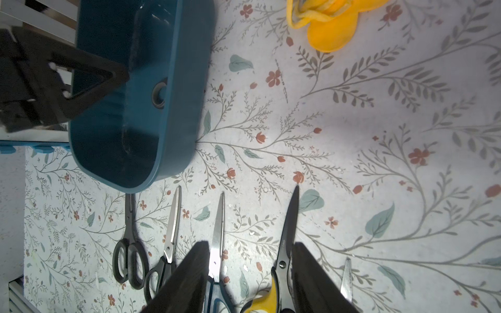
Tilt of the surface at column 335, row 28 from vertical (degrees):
84 degrees
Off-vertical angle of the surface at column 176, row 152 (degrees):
11 degrees
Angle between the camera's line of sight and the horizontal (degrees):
68 degrees
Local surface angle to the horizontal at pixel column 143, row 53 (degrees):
1 degree
